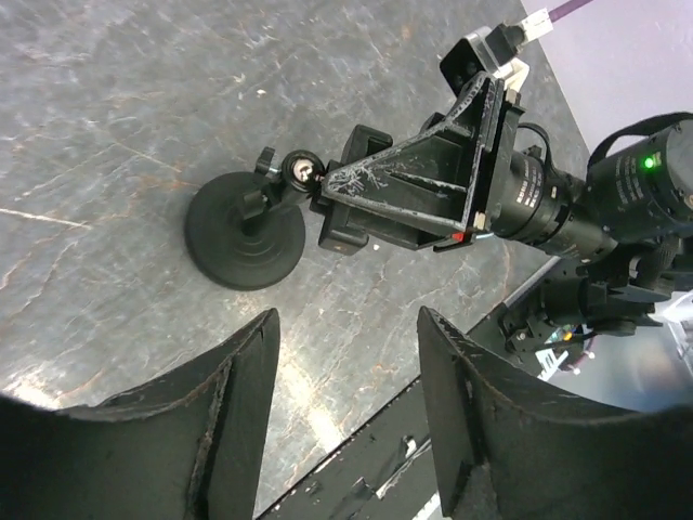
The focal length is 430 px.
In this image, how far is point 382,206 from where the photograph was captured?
0.244 meters

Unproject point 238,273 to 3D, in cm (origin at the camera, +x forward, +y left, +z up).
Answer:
(38.2, 10.3, -1.1)

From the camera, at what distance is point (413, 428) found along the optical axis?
46.4 centimetres

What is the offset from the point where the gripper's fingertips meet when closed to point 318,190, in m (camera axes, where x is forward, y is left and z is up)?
(0.113, 0.019, 0.063)

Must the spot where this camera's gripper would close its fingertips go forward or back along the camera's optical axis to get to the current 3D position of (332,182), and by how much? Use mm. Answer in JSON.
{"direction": "forward", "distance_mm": 92}

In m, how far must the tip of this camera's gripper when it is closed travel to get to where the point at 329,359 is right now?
0.293

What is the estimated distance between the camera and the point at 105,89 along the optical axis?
36.5 cm

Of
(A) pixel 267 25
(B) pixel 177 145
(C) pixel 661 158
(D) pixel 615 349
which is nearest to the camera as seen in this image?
(C) pixel 661 158

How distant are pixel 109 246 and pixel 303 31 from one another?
1.012ft

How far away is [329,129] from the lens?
468 mm

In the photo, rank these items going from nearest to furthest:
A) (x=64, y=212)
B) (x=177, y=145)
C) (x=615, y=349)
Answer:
(x=64, y=212) < (x=177, y=145) < (x=615, y=349)

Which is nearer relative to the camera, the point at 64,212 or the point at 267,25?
the point at 64,212

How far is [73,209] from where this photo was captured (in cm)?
34.2

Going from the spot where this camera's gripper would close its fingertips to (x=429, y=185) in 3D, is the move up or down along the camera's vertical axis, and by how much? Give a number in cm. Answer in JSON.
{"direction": "up", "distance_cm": 6.3}

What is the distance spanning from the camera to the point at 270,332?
125mm

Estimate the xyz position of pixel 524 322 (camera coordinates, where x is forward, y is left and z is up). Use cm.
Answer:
(55.8, -22.6, -8.0)

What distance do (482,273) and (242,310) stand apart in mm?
312

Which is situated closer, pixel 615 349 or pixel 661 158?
pixel 661 158

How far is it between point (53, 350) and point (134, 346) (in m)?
0.056

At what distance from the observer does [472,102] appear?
25.4 cm

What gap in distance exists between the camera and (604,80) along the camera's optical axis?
67.0 cm

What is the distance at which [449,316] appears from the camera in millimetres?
513

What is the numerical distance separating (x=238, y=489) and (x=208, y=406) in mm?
31

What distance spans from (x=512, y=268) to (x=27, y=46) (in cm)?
56.7

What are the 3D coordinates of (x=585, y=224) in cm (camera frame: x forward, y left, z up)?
(27.8, -15.3, 2.4)

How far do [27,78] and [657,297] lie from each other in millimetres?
518

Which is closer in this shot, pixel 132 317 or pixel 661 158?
pixel 661 158
